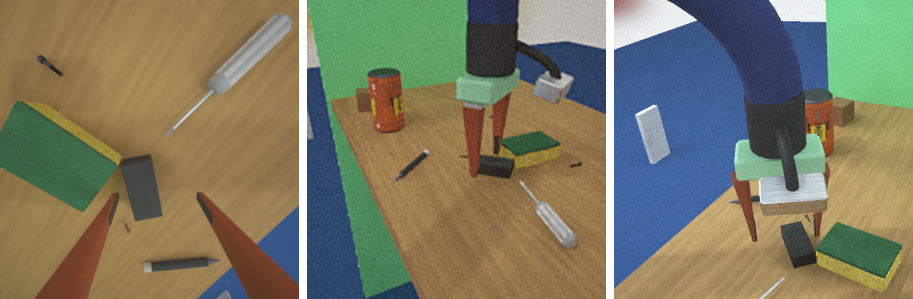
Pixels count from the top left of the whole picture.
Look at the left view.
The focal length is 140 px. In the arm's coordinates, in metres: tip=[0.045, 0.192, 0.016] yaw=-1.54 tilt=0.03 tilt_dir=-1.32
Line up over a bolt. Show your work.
Bolt: at (128, 230)
Spot straight below the gripper: (156, 185)
Offset right in the picture ≈ -0.035 m
Offset up in the picture ≈ -0.061 m
Picture right, in the arm's axes = (cos(yaw), sin(yaw)) = (cos(-1.54), sin(-1.54)) = (0.031, -1.000)
Picture up, in the arm's axes = (-sin(yaw), cos(yaw)) = (1.000, 0.031)
Move = offset right × picture right + offset up × picture up = -0.035 × (0.031, -1.000) + (-0.061) × (1.000, 0.031) = (-0.062, 0.033) m
New position = tip + move = (0.045, 0.192) + (-0.062, 0.033) = (-0.017, 0.225) m
Distance to move = √((-0.062)² + 0.033²) = 0.070 m
Already lined up (within 0.02 m)? 0.070 ≥ 0.02, so no
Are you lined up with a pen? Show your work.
Pen: at (178, 264)
Spot straight below the gripper: (156, 185)
Offset right in the picture ≈ 0.030 m
Offset up in the picture ≈ -0.115 m
Picture right, in the arm's axes = (cos(yaw), sin(yaw)) = (cos(-1.54), sin(-1.54)) = (0.031, -1.000)
Picture up, in the arm's axes = (-sin(yaw), cos(yaw)) = (1.000, 0.031)
Move = offset right × picture right + offset up × picture up = 0.030 × (0.031, -1.000) + (-0.115) × (1.000, 0.031) = (-0.114, -0.034) m
New position = tip + move = (0.045, 0.192) + (-0.114, -0.034) = (-0.069, 0.158) m
Distance to move = √((-0.114)² + (-0.034)²) = 0.119 m
Lined up (within 0.02 m)? 0.119 ≥ 0.02, so no
